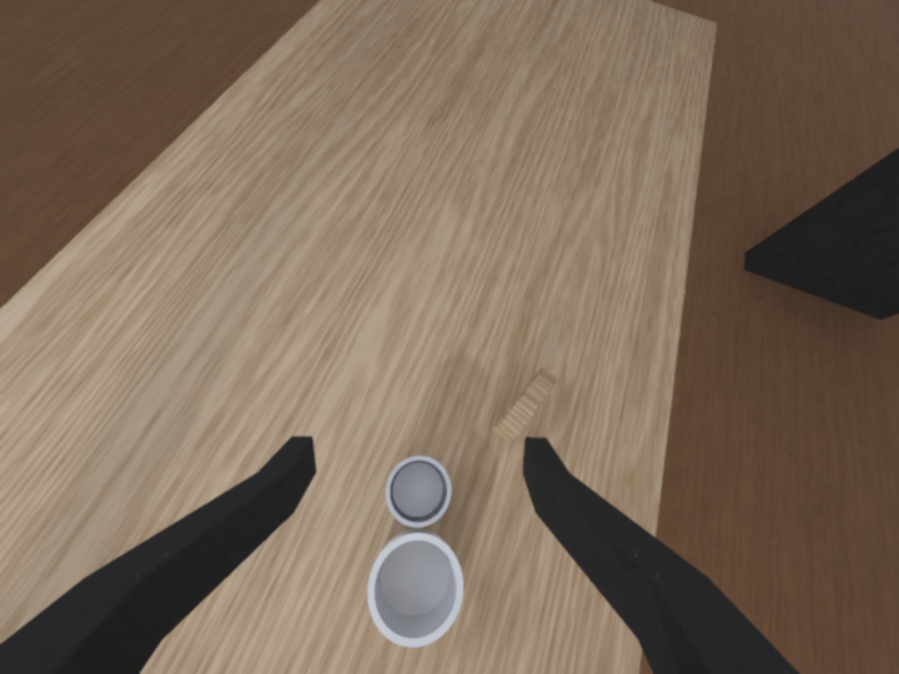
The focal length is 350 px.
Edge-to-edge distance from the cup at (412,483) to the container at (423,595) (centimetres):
0.4
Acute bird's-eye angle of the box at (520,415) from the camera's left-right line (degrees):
50
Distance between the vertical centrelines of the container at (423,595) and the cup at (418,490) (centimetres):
5.9
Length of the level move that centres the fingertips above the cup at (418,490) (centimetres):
1.6
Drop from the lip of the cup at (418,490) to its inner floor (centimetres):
3.9
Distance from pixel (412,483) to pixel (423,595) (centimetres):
7.8
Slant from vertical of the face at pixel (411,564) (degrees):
90
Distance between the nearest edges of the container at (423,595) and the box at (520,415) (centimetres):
9.2
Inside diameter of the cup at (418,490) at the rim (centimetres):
4.1
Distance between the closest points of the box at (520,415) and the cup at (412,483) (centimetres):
5.7
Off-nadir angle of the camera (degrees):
23
